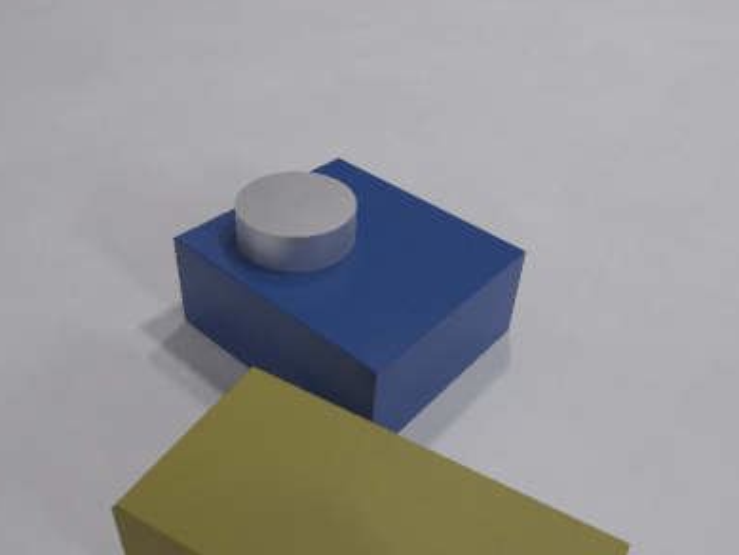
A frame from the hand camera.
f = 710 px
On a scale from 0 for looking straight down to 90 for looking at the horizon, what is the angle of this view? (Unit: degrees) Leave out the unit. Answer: 51
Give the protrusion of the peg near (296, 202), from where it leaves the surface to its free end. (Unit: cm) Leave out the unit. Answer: 1.4
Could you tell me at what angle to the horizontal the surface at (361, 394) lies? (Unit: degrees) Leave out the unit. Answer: 90
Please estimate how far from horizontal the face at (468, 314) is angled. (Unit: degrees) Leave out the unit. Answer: 90
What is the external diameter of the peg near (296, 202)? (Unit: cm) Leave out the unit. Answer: 4.0
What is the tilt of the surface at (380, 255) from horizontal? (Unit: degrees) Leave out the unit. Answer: 0
